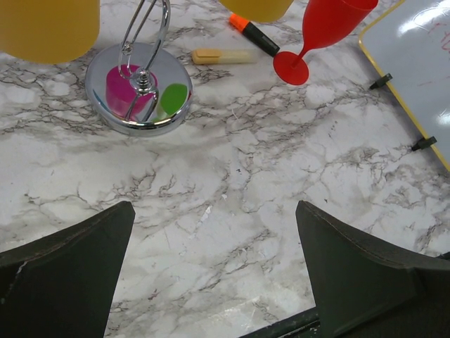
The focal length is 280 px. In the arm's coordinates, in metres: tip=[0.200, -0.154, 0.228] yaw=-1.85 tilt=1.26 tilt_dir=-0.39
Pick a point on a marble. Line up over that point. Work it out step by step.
Marble: at (214, 267)
Spot straight below the gripper: (165, 247)
Gap right in the picture ≈ 0.064 m
Gap up in the picture ≈ -0.023 m
Picture right, in the arm's axes = (cos(yaw), sin(yaw)) = (cos(-1.85), sin(-1.85)) = (-0.276, -0.961)
Picture up, in the arm's axes = (-sin(yaw), cos(yaw)) = (0.961, -0.276)
Move = gap right × picture right + gap up × picture up = 0.064 × (-0.276, -0.961) + (-0.023) × (0.961, -0.276) = (-0.040, -0.055) m
Goal = tip + move = (0.200, -0.154) + (-0.040, -0.055) = (0.160, -0.209) m
Length of the move = √((-0.040)² + (-0.055)²) = 0.068 m
Lined up already (within 0.02 m)? 0.068 ≥ 0.02, so no
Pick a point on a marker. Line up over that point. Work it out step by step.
Marker: at (256, 34)
Spot straight below the gripper: (165, 247)
Gap right in the picture ≈ 0.129 m
Gap up in the picture ≈ 0.371 m
Picture right, in the arm's axes = (cos(yaw), sin(yaw)) = (cos(-1.85), sin(-1.85)) = (-0.276, -0.961)
Picture up, in the arm's axes = (-sin(yaw), cos(yaw)) = (0.961, -0.276)
Move = gap right × picture right + gap up × picture up = 0.129 × (-0.276, -0.961) + 0.371 × (0.961, -0.276) = (0.321, -0.226) m
Goal = tip + move = (0.200, -0.154) + (0.321, -0.226) = (0.521, -0.380) m
Length of the move = √(0.321² + (-0.226)²) = 0.393 m
Lined up already (within 0.02 m)? 0.393 ≥ 0.02, so no
